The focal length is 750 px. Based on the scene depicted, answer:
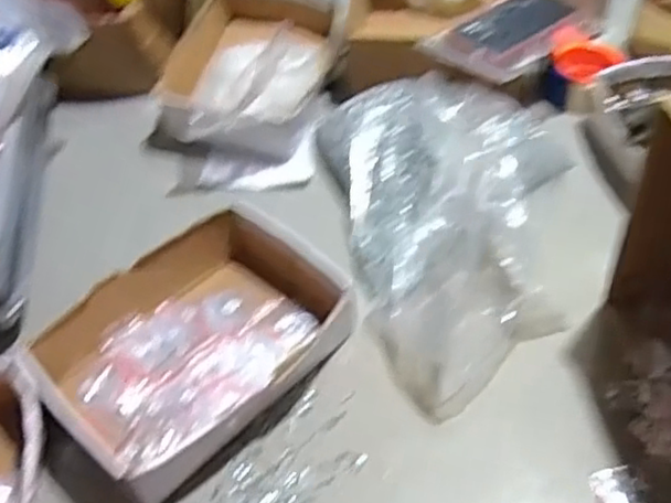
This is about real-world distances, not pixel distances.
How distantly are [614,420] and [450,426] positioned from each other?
0.449ft

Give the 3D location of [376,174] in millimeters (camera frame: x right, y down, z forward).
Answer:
(44, -81, 786)

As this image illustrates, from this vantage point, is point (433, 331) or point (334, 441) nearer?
point (334, 441)

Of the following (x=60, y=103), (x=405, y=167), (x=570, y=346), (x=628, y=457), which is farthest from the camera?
(x=60, y=103)

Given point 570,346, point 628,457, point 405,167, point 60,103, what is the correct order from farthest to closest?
point 60,103, point 405,167, point 570,346, point 628,457

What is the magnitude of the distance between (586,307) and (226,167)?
16.82 inches

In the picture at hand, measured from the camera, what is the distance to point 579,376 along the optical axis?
2.162 feet

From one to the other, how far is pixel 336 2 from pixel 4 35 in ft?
1.30

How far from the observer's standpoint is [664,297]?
688 mm

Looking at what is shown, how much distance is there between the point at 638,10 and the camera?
97.0cm

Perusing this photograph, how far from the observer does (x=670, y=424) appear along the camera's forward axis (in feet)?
1.98

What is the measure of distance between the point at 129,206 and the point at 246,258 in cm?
15.3

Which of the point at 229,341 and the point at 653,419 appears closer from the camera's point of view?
the point at 653,419

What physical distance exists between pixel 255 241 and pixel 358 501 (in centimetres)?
25.5

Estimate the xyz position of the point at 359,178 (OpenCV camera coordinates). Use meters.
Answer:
(0.025, -0.078, 0.790)

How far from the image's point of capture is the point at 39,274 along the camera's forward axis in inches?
28.97

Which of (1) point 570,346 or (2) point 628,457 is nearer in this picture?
(2) point 628,457

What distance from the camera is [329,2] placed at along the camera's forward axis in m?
0.94

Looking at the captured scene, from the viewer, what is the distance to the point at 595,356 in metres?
0.67

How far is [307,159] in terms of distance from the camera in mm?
856

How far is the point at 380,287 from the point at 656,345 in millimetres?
256

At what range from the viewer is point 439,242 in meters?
0.74

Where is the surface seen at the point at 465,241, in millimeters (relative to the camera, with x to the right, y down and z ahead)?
(129, -11, 736)
